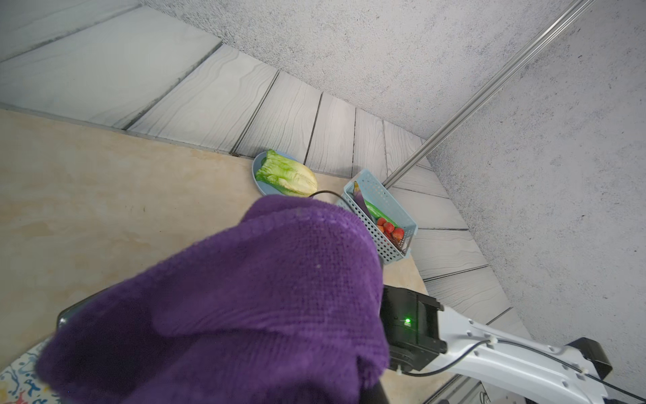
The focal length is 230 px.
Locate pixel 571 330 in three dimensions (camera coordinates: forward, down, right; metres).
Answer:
(0.606, 0.301, 0.656)

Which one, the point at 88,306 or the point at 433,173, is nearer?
the point at 88,306

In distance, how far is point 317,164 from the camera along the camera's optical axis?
795 millimetres

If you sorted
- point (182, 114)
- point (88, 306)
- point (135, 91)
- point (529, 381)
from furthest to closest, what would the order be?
point (182, 114) > point (135, 91) > point (529, 381) > point (88, 306)

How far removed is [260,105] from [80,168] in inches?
14.43

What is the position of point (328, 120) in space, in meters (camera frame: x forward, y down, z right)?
(0.684, -0.255, -0.001)

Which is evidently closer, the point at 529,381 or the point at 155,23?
the point at 529,381

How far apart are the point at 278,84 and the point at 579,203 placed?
2.696ft

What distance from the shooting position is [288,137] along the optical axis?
2.204ft

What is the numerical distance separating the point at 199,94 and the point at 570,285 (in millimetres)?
1030

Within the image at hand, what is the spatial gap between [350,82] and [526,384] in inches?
25.41

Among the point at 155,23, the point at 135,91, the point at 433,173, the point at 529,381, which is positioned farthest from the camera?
the point at 433,173

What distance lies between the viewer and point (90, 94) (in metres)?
0.407

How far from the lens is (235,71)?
48.3 cm

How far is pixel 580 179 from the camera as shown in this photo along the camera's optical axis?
586 millimetres

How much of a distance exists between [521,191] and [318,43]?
703 millimetres

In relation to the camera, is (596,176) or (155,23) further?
(596,176)

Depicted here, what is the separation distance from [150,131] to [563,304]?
3.695 feet

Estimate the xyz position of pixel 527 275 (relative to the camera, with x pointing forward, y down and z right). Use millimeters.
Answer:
(683, 183, 602)

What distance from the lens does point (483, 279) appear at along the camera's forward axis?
30.65 inches

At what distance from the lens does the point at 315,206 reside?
8.5 cm

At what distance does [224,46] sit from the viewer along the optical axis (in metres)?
0.441

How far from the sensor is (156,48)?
397 millimetres
